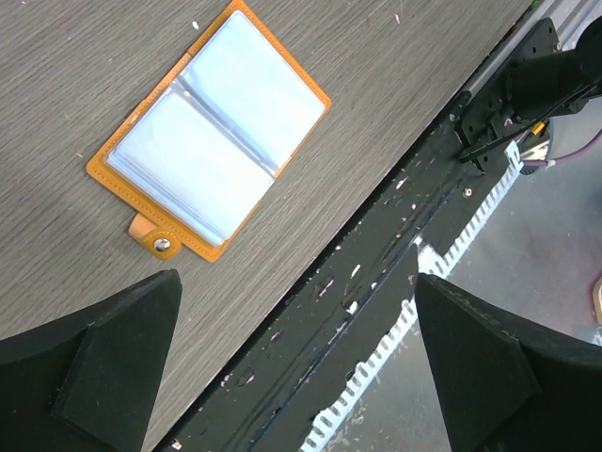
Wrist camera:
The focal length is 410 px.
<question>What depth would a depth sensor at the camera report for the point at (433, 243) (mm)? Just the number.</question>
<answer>408</answer>
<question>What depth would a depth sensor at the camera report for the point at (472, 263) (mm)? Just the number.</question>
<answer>446</answer>
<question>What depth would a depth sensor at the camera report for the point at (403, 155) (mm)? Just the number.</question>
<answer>393</answer>
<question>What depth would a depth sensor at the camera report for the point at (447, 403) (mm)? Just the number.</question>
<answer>116</answer>
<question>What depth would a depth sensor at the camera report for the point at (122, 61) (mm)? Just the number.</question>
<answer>252</answer>
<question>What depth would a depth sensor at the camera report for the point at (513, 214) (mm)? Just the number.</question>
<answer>476</answer>
